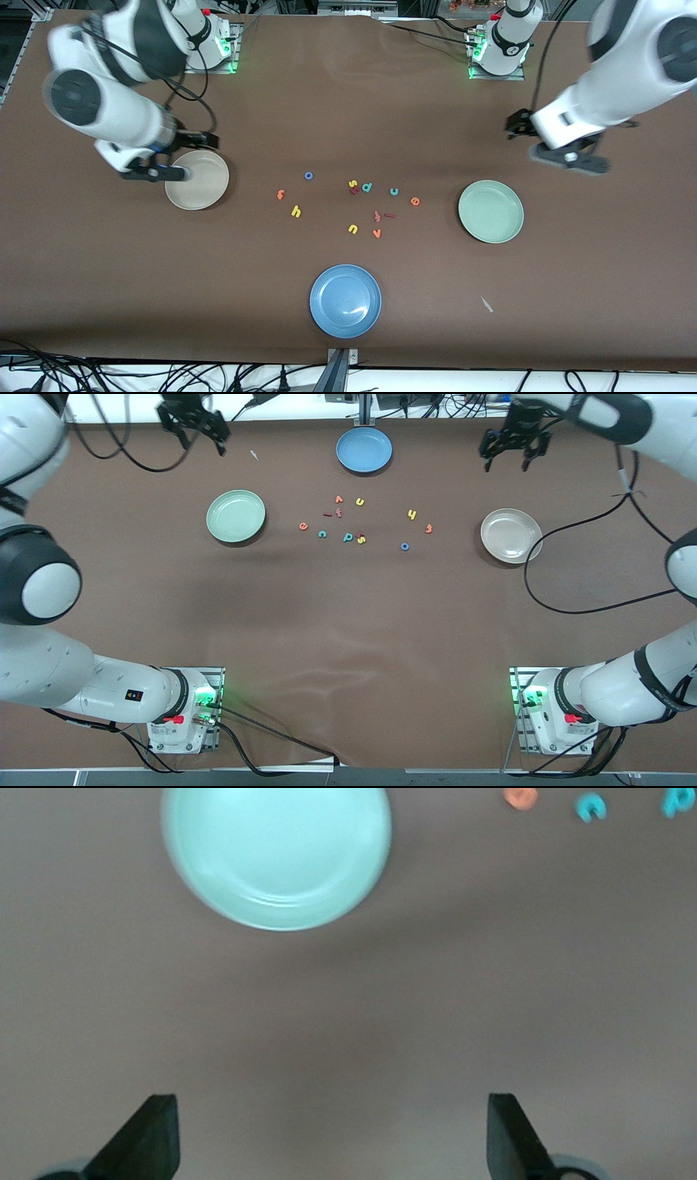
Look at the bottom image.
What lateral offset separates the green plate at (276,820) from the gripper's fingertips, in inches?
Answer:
left by 3.0 inches
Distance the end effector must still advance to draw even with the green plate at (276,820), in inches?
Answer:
~13.3 inches
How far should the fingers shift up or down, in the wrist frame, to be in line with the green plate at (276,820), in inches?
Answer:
up by 4.5 inches
